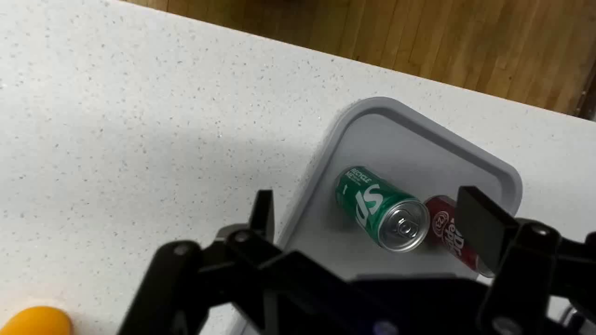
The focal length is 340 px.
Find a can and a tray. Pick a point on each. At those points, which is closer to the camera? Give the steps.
Can: at (385, 210), depth ≈ 30.2 cm
Tray: at (383, 138), depth ≈ 39.9 cm
Compare the depths: 30.2 < 39.9
Closer: can
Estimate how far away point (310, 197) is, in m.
0.394
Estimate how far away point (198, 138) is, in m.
0.343
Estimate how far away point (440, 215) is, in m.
0.409
